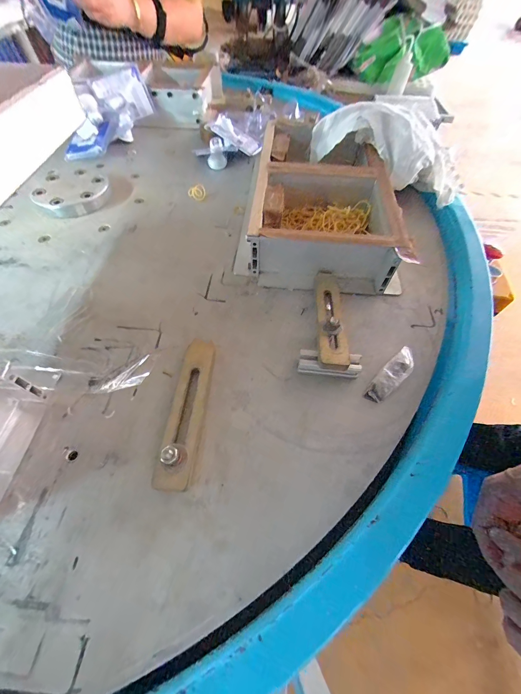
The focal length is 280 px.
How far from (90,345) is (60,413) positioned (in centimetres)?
7.9

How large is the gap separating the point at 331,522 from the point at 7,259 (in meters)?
0.52

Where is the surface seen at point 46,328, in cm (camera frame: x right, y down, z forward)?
(-24.9, -2.1, 32.2)

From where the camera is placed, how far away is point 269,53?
109.7 cm

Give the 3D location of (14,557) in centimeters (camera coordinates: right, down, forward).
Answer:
(-18.6, 16.0, 21.0)

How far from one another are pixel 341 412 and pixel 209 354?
151 millimetres

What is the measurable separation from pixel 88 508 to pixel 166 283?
0.26 meters

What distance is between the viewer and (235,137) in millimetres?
544

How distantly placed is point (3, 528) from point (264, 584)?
0.21 metres

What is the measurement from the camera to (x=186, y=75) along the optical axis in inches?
25.70

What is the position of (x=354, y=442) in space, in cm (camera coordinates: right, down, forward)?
(8.8, 8.9, 26.0)

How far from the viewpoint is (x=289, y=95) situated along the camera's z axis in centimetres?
71.8

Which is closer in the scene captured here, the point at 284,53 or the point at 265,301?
the point at 265,301

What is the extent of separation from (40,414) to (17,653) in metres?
0.17

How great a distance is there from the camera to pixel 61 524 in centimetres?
22.1

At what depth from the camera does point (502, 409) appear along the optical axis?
52.04 inches

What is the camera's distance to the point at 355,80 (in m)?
1.10

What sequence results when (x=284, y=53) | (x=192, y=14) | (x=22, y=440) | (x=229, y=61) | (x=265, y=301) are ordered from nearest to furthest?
(x=22, y=440) < (x=265, y=301) < (x=192, y=14) < (x=284, y=53) < (x=229, y=61)

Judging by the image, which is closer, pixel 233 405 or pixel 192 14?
pixel 233 405

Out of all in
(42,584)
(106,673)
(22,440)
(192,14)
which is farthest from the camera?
(192,14)

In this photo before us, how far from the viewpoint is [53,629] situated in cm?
18.8

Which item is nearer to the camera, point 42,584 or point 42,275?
point 42,584

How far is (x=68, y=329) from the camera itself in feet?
1.06
